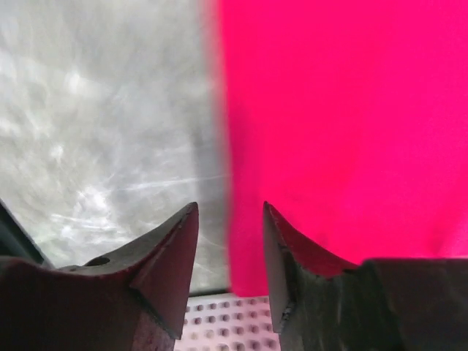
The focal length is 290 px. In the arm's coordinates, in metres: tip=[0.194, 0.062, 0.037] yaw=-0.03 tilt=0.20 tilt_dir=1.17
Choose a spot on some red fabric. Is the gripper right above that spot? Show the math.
Red fabric: pixel (346, 96)
Going straight down, the gripper lands at: (227, 179)
Offset right in the picture ~ 0.059 m
Offset up in the picture ~ 0.051 m
Picture right, in the arm's axes = (cos(yaw), sin(yaw)) = (cos(-0.03), sin(-0.03)) = (1.000, -0.030)
Picture up, in the arm's axes = (-sin(yaw), cos(yaw)) = (0.030, 1.000)
Move = offset right * picture right + offset up * picture up = 0.059 * (1.000, -0.030) + 0.051 * (0.030, 1.000) = (0.061, 0.049) m
Target = tip + move = (0.194, 0.062) + (0.061, 0.049) = (0.255, 0.111) m
Length of the move = sqrt(0.061**2 + 0.049**2) = 0.078 m
Lined up (within 0.02 m)? 0.078 >= 0.02, so no
